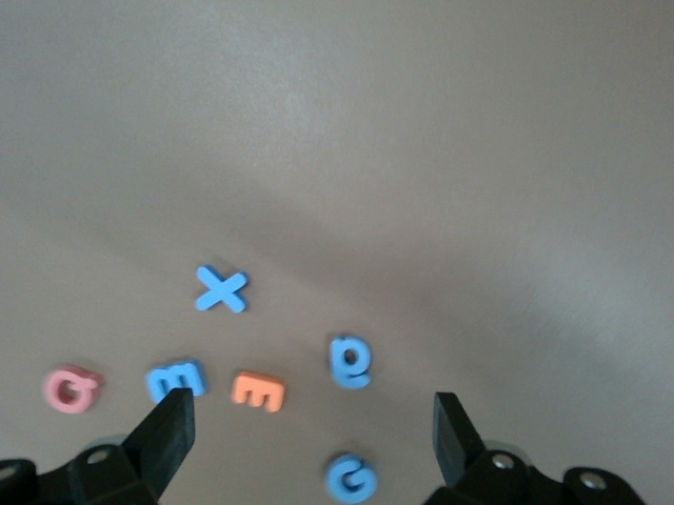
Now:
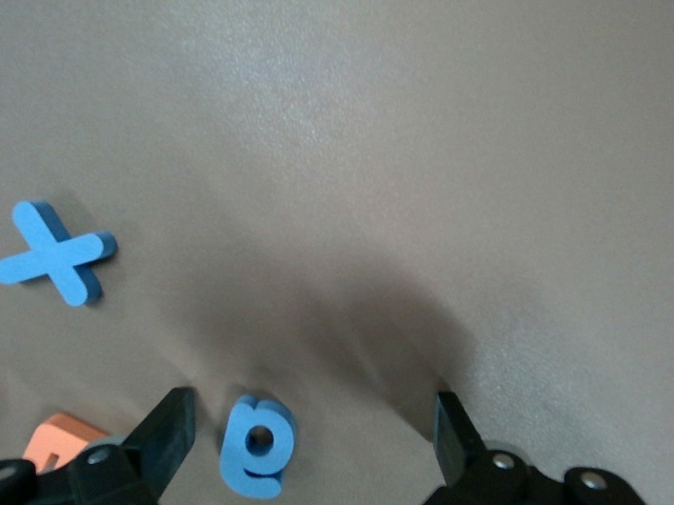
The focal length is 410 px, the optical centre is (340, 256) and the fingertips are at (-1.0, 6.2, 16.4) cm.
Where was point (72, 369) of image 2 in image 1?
[244, 346]
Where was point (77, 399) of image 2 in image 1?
[250, 361]
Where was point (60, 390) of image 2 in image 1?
[241, 358]
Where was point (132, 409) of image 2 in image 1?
[279, 361]
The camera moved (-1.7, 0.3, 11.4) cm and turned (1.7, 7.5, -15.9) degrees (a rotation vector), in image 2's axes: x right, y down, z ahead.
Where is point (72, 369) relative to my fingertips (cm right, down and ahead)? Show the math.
In image 1: (244, 346)
Lens distortion: small
Without the rotation = (244, 346) rotated by (-1.7, -7.5, 15.9) degrees = (161, 324)
Shift in x = 161 - 72 = 89 px
Pixels from centre = 161 - 340 = -179 px
Depth = (focal length * move right - pixels from centre * move ahead) / shift = (410 * (-1.7) - (-179) * 11.4) / 89 = (-697 - (-2040.6)) / 89 = 1343.6 / 89 = 15.1 cm
Right of the camera = (x - centre x) * depth / focal length = (72 - 340) * 15.1 / 410 = -9.9 cm
Down from the camera = (y - centre y) * depth / focal length = (369 - 256) * 15.1 / 410 = 4.2 cm
From the fingertips = (right, down, depth) - fingertips = (-9.9, 4.2, 15.1) - (-1.0, 6.2, 16.4) = (-8.9, -2.0, -1.3) cm
Between the fingers? no
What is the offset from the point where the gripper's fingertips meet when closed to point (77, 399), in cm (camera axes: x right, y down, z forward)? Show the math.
In image 1: (250, 361)
Lens distortion: small
Without the rotation = (250, 361) rotated by (-1.7, -7.5, 15.9) degrees = (163, 341)
Shift in x = 163 - 77 = 86 px
Pixels from centre = 163 - 340 = -177 px
Depth = (focal length * move right - pixels from centre * move ahead) / shift = (410 * (-1.7) - (-177) * 11.4) / 86 = (-697 - (-2017.8)) / 86 = 1320.8 / 86 = 15.4 cm
Right of the camera = (x - centre x) * depth / focal length = (77 - 340) * 15.4 / 410 = -9.9 cm
Down from the camera = (y - centre y) * depth / focal length = (399 - 256) * 15.4 / 410 = 5.4 cm
From the fingertips = (right, down, depth) - fingertips = (-9.9, 5.4, 15.4) - (-1.0, 6.2, 16.4) = (-8.9, -0.8, -1.0) cm
Between the fingers? no
